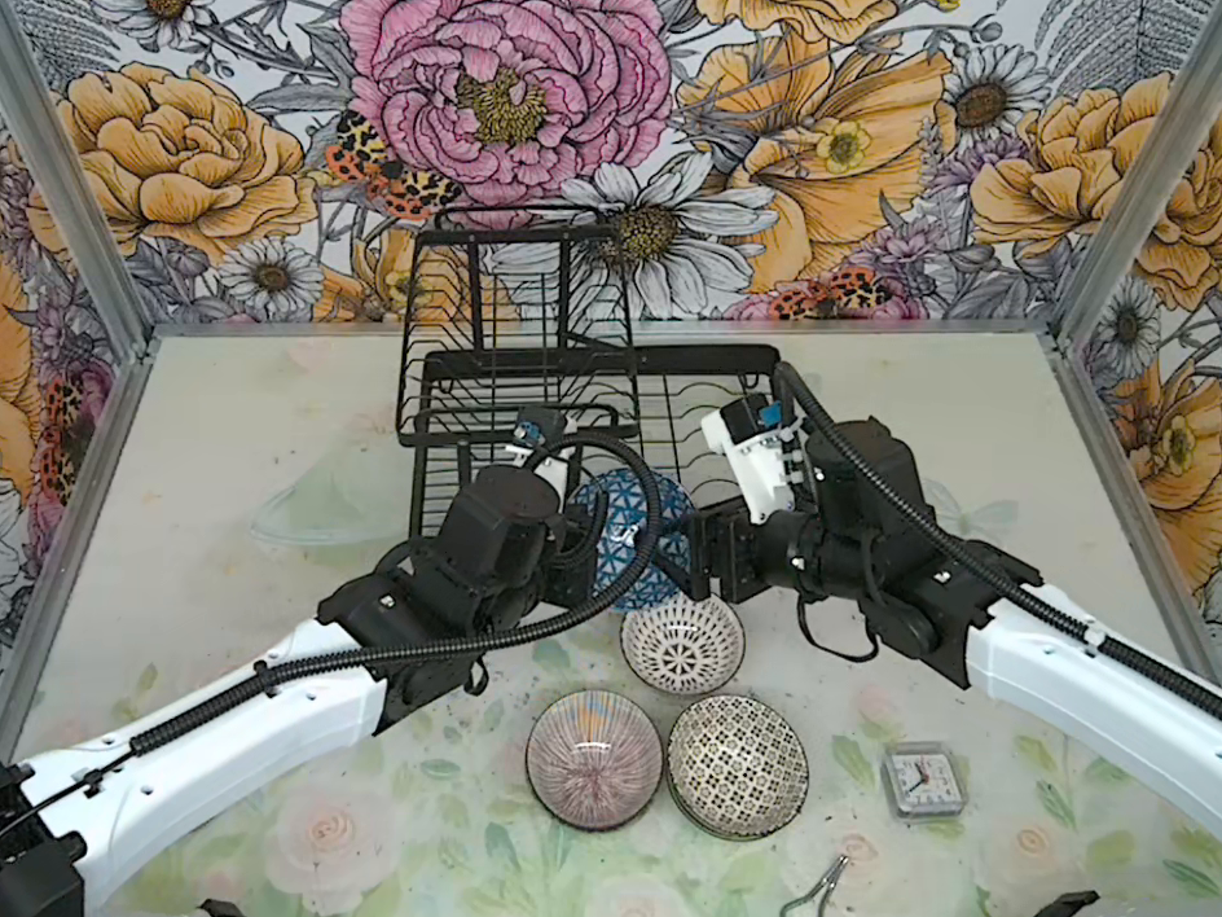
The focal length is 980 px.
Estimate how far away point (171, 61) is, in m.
0.997
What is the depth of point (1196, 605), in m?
1.044
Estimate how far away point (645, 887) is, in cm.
82.4
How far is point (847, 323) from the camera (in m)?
1.286
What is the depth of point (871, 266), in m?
1.217
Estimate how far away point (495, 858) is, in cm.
83.6
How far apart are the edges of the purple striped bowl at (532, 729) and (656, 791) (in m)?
0.116
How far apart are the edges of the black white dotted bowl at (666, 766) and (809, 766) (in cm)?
12.0
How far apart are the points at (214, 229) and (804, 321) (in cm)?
74.6
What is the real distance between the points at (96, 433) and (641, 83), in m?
0.767
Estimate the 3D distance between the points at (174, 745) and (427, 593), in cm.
18.5
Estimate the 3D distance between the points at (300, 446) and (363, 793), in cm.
41.5
